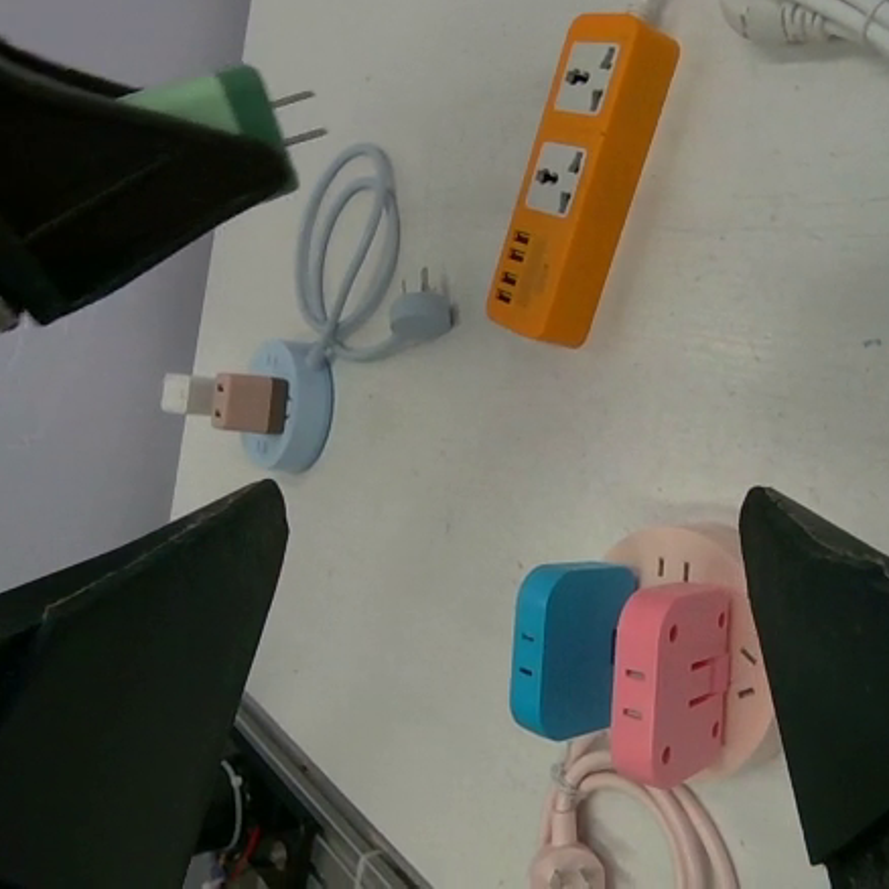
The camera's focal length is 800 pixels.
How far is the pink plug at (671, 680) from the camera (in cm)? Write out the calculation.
Real span ≈ 6.7 cm
Endpoints: (665, 787), (677, 584)
Span in the image = sqrt((677 - 665)^2 + (787 - 584)^2) = 203 px
Depth = focal length * real span / span in the image = 800 * 6.7 / 203 = 26.4 cm
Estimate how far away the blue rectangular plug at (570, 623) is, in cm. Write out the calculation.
Real span ≈ 6.5 cm
Endpoints: (549, 736), (582, 563)
Span in the image = sqrt((582 - 549)^2 + (736 - 563)^2) = 176 px
Depth = focal length * real span / span in the image = 800 * 6.5 / 176 = 29.5 cm
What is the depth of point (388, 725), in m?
0.504
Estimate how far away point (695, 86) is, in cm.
37.3
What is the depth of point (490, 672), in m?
0.440
